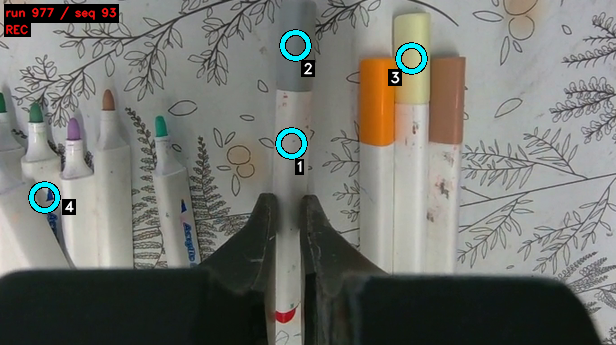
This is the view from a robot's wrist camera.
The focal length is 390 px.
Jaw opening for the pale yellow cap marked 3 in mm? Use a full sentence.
Edge to edge, the pale yellow cap marked 3 spans 12 mm.

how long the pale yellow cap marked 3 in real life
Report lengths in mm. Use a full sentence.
A ruler laid along the pale yellow cap marked 3 would read about 31 mm.

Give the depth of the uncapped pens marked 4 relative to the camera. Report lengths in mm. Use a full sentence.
From the viewpoint of this photo, the uncapped pens marked 4 is 139 mm away.

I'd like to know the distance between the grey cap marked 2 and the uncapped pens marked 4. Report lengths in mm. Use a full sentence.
The straight-line distance between the grey cap marked 2 and the uncapped pens marked 4 is 105 mm.

